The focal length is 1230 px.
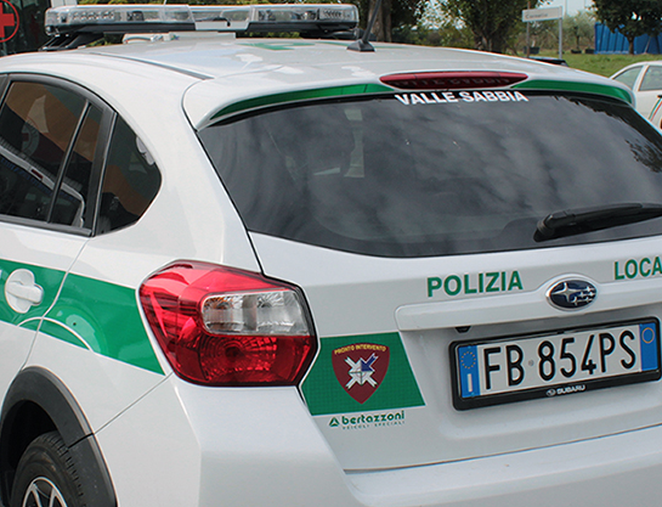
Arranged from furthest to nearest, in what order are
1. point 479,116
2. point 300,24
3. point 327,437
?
point 300,24
point 479,116
point 327,437

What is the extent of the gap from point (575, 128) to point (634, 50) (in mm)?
63142

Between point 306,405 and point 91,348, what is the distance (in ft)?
1.90

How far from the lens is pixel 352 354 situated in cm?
256

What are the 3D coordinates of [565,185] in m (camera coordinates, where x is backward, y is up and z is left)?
(-2.95, 0.16, -0.56)

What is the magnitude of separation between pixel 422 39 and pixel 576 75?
1562 inches

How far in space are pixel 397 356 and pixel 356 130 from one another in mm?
565

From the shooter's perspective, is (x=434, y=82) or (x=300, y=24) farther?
(x=300, y=24)

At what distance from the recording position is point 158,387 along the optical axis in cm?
256

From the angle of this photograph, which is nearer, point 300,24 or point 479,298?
point 479,298

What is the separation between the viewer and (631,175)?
121 inches

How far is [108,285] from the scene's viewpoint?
9.25ft

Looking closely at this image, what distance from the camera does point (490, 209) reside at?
111 inches

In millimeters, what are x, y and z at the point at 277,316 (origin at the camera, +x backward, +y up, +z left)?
(-2525, -130, 109)

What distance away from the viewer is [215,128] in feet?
9.23

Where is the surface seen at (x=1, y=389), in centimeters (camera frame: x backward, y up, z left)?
(-329, -36, 88)

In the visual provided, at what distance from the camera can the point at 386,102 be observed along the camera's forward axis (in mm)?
2932

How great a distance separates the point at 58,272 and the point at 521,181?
1.15 metres

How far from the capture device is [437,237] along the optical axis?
2709mm

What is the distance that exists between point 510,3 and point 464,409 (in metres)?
29.2

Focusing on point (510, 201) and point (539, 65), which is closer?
point (510, 201)

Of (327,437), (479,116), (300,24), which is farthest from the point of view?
(300,24)

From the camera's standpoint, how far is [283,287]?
254cm
